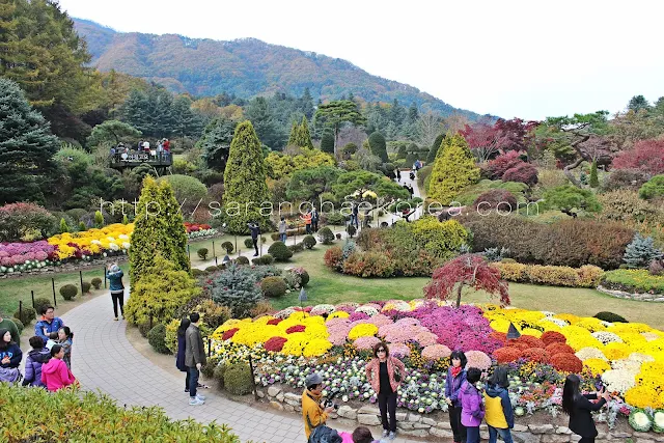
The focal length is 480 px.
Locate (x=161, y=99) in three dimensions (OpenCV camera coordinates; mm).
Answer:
(-19744, -14163, 56000)

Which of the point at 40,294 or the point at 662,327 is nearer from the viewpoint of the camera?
the point at 662,327

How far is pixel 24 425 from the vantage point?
4.65 meters

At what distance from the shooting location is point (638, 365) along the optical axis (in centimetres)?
794

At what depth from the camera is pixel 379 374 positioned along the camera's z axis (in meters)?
6.48

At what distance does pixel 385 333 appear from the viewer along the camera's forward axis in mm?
9609

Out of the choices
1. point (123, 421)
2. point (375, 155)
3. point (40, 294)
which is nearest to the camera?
point (123, 421)

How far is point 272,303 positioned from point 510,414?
9596mm

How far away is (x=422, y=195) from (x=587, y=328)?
31337mm

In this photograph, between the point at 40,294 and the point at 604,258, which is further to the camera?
the point at 604,258

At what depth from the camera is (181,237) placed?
13578 millimetres

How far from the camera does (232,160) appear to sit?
26.5 meters

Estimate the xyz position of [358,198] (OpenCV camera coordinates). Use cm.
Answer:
(137, -119, 2516)

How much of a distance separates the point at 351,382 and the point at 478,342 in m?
2.72

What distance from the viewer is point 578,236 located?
1864 centimetres

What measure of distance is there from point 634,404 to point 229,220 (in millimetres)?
21834

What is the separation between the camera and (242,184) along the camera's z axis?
1032 inches

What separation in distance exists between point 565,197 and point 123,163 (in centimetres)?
2611

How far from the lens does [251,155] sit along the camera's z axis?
2650 centimetres

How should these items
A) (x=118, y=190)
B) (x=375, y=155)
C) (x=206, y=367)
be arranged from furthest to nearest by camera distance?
(x=375, y=155) → (x=118, y=190) → (x=206, y=367)

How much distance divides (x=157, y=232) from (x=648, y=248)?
16368mm

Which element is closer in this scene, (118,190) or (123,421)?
(123,421)

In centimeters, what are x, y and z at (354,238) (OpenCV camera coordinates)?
(104, 77, 2253)
